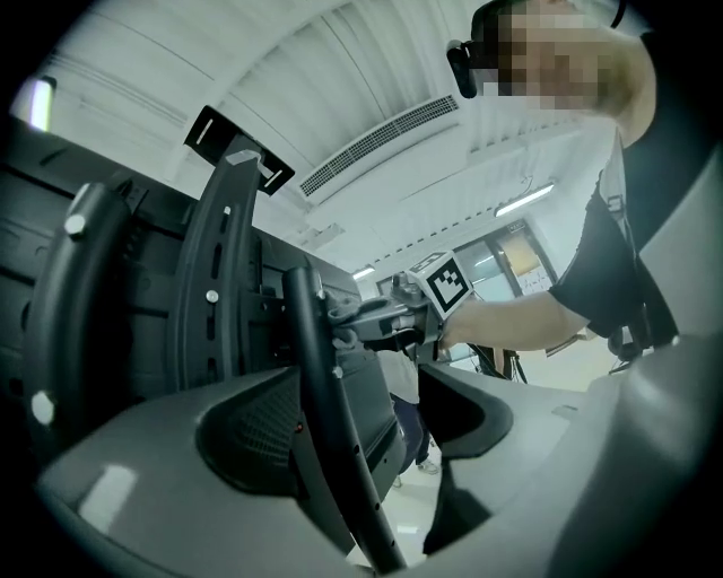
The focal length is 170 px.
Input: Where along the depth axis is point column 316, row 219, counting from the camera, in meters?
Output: 1.59 meters.
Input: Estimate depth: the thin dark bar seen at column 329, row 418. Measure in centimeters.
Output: 15 centimeters.
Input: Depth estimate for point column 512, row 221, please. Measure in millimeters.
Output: 2702 millimeters.
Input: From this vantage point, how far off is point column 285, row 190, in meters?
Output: 1.47 meters.
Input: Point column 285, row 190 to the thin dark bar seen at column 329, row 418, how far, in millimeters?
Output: 1842 millimeters.
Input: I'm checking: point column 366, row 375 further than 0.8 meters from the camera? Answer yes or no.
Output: No.
